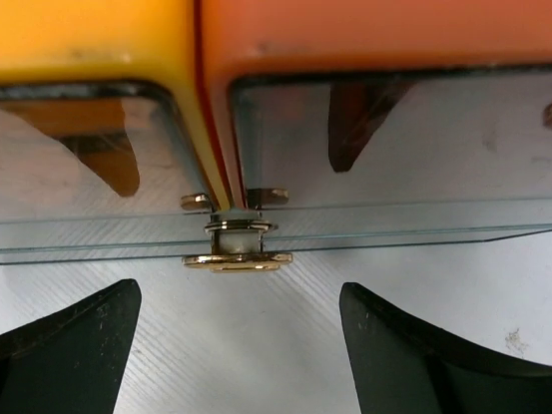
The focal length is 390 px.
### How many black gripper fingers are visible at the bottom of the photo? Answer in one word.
Two

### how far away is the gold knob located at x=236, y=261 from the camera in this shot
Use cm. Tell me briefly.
About 13.8 centimeters from the camera.

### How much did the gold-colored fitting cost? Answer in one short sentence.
I can't tell its price from the photo.

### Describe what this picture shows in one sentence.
A close-up of a shiny gold-colored fitting on a clear glass-like panel, with a yellow and an orange object side by side above it and a black gripper below.

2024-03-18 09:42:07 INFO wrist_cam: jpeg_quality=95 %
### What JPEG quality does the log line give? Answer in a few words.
95 %

